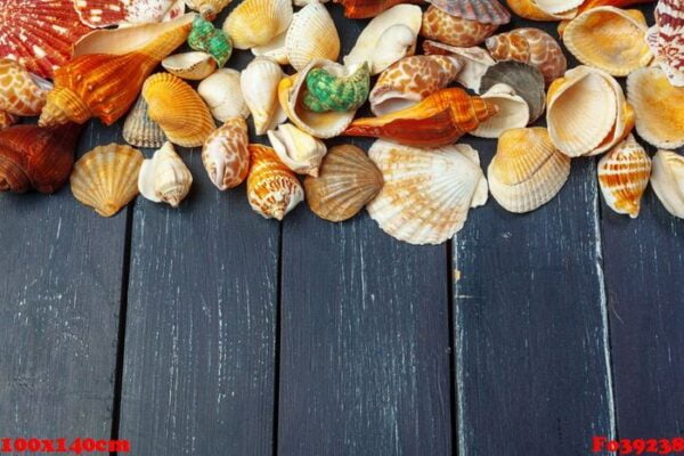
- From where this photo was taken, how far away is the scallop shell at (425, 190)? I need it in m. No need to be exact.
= 0.59
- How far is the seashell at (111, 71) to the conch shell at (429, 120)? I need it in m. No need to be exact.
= 0.18
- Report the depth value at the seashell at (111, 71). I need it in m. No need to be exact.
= 0.58
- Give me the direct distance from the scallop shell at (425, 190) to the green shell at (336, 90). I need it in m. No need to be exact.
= 0.08
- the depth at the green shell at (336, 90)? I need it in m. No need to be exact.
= 0.57
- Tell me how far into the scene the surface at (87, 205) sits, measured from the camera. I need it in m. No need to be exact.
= 0.59
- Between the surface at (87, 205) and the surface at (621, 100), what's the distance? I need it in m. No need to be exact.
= 0.31
